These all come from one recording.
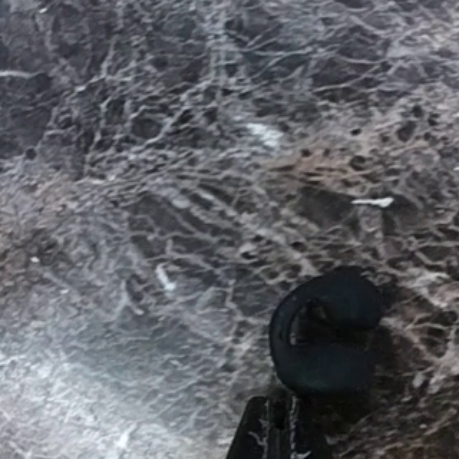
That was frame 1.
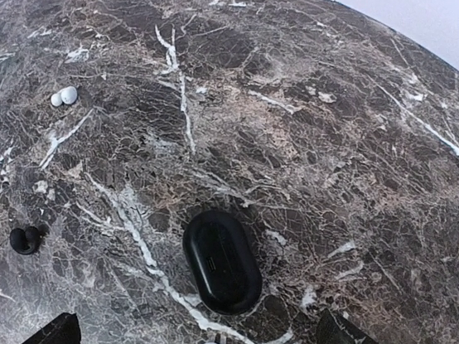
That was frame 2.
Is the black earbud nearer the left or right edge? Left.
